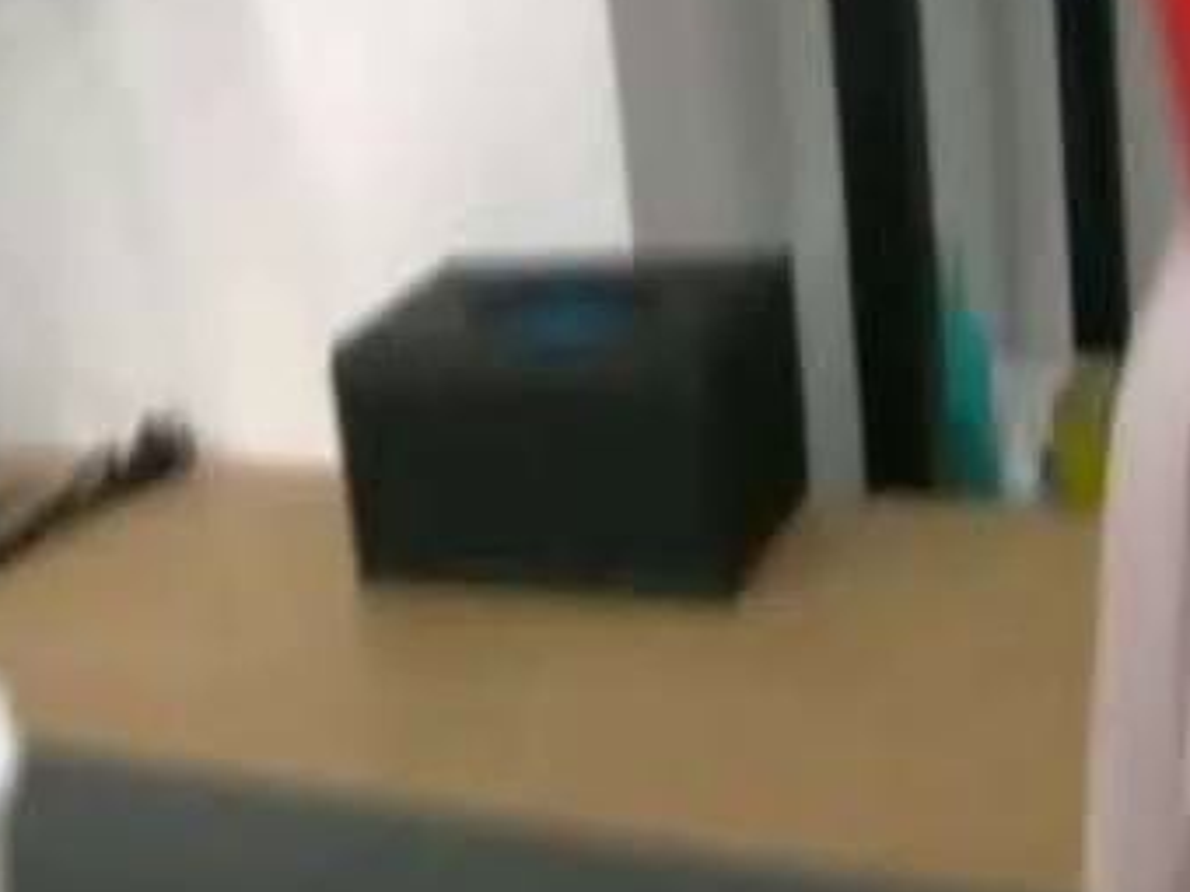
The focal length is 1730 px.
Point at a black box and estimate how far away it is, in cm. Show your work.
Location: (551, 421)
Opposite edges: (341, 426), (803, 426)
Apparent size = 803 - 341 = 462 px
Real size ≈ 22.7 cm
Depth = focal length * real size / apparent size = 1730 * 22.7 / 462 = 85.0 cm
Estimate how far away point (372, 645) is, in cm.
82.5
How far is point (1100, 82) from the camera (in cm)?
144.1
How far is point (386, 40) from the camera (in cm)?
95.4
